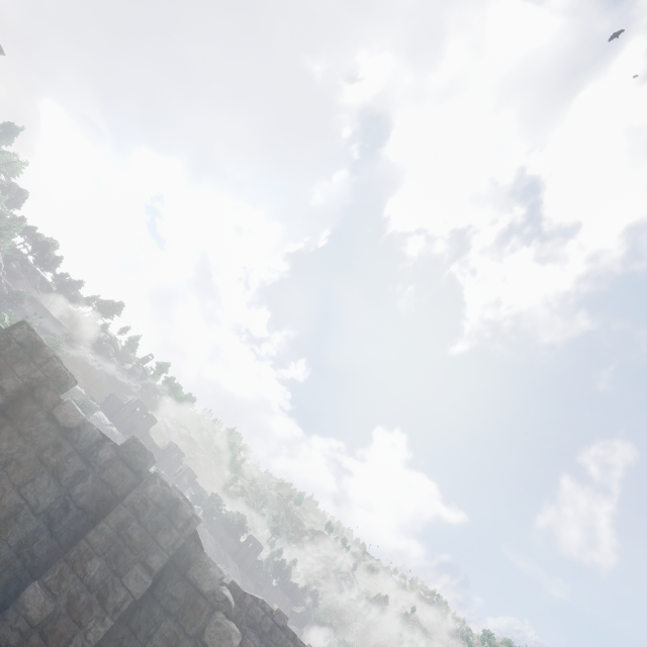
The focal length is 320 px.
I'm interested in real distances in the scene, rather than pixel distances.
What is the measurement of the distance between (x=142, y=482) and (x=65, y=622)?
197cm

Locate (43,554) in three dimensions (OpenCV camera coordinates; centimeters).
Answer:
(-466, 385, 539)

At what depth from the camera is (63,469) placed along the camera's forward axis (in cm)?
603

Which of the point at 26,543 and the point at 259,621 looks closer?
the point at 26,543

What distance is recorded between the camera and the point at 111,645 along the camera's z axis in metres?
5.12

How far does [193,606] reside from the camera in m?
5.66

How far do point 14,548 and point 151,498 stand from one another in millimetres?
2079

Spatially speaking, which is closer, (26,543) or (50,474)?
(26,543)

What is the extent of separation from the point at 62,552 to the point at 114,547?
93cm

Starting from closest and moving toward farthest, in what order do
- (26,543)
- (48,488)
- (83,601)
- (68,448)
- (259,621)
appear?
(83,601) < (26,543) < (48,488) < (68,448) < (259,621)

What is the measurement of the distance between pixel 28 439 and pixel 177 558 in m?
3.58

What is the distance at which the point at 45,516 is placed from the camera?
5637mm

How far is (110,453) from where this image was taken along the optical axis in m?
6.39

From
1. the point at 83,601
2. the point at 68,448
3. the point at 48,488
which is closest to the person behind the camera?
the point at 83,601

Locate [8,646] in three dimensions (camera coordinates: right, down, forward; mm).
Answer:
(-4422, 4536, 4543)

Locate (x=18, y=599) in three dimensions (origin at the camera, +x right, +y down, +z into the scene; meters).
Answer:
(-4.50, 4.09, 4.78)

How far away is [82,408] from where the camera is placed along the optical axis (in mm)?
39438

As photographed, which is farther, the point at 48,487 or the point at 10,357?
the point at 10,357

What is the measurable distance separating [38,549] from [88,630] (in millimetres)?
1574

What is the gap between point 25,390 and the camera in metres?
6.36

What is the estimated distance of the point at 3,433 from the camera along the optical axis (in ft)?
19.8

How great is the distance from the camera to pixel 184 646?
17.6 feet

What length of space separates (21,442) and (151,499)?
2.69 m
